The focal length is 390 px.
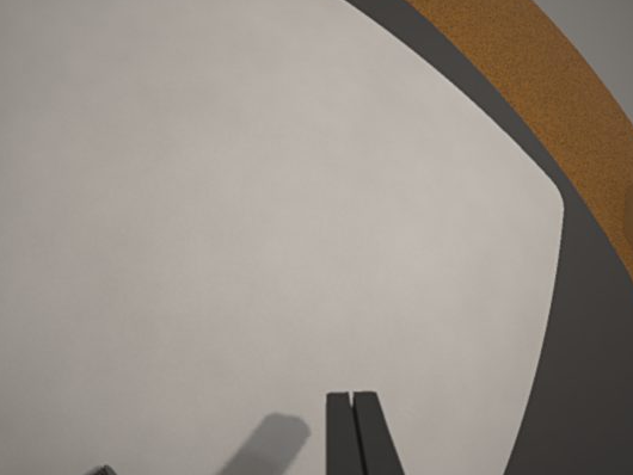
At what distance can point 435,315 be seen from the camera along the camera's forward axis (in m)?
0.116

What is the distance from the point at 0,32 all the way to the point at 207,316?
0.118 metres

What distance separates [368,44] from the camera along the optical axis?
0.152 meters

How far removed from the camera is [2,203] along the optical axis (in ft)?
0.253

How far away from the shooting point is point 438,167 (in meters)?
0.140

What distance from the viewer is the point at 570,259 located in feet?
0.536

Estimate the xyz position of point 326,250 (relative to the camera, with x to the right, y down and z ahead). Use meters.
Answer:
(0.003, 0.003, 0.109)

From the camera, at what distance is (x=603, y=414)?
0.141 metres

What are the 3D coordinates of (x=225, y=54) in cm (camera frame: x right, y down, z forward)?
(-3.0, -6.1, 12.0)

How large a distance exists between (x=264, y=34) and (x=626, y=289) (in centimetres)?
23.6

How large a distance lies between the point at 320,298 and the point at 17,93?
0.107 metres

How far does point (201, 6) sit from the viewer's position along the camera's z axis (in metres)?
0.124

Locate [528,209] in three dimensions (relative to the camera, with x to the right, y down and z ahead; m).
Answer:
(0.094, -0.012, 0.157)

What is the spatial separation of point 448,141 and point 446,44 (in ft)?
0.243

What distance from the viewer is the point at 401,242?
121 millimetres

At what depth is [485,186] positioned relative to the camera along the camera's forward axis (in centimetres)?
14.8
